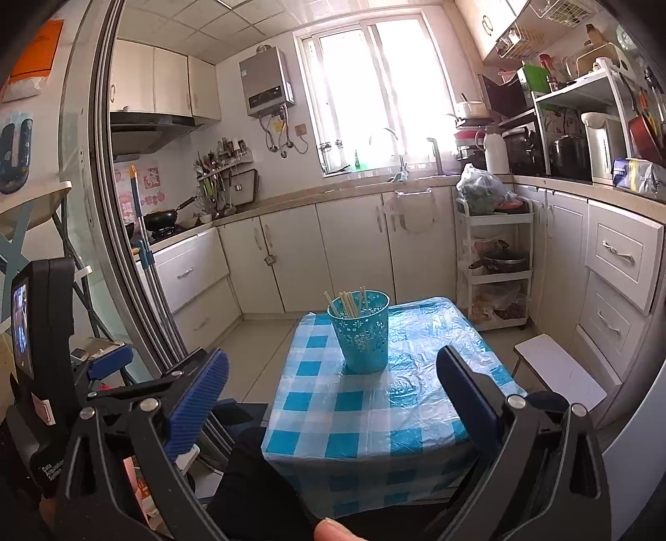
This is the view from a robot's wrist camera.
Depth-wise, the spot at 224,150 or the teal perforated holder @ 361,333: which comes first? The teal perforated holder @ 361,333
What's the distance to the spot at 299,297 from the camera position? Approx. 5.4 ft
Which has the larger distance to the camera, the spot at 207,81 or the spot at 395,197? The spot at 207,81
how far away is the spot at 426,72 from the camera in this shot Approx. 4.5 ft
